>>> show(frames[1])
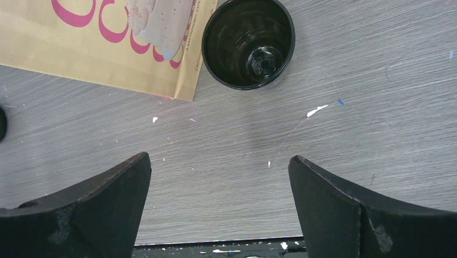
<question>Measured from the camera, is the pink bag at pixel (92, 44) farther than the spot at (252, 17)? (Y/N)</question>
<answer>N</answer>
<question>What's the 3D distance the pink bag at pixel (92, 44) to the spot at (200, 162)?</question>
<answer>They're about 21.9 cm apart.</answer>
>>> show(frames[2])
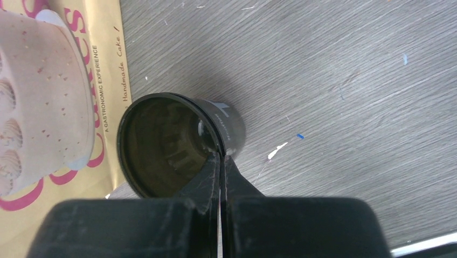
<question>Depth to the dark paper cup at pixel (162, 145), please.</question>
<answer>It's about 19.8 cm away.</answer>
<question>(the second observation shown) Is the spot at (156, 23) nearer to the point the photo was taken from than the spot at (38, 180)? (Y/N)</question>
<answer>N</answer>
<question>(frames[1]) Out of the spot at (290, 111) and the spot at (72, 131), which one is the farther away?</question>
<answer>My answer is the spot at (72, 131).</answer>
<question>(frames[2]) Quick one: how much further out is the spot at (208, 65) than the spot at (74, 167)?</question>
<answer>Around 5.7 cm, I think.</answer>
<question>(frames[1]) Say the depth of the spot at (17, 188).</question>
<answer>Maybe 48.8 cm.</answer>
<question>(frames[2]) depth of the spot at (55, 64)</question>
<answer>It's about 16.9 cm away.</answer>
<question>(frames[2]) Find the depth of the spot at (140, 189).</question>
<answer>Maybe 17.7 cm.</answer>
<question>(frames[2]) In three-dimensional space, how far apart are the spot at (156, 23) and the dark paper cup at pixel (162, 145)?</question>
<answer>~13.5 cm</answer>
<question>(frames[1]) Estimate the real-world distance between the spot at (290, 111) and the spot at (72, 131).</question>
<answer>About 37.7 cm apart.</answer>
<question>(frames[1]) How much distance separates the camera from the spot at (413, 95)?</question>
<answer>27.3 cm from the camera.</answer>
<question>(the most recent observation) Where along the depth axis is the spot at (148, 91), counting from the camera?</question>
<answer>About 26.4 cm.</answer>
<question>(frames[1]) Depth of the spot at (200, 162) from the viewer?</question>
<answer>Roughly 35.7 cm.</answer>
